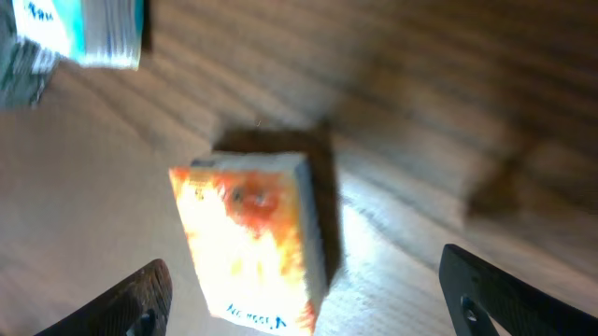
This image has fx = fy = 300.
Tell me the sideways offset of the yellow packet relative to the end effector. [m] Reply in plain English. The side offset from the fingertips to the yellow packet works out to 0.018 meters left.
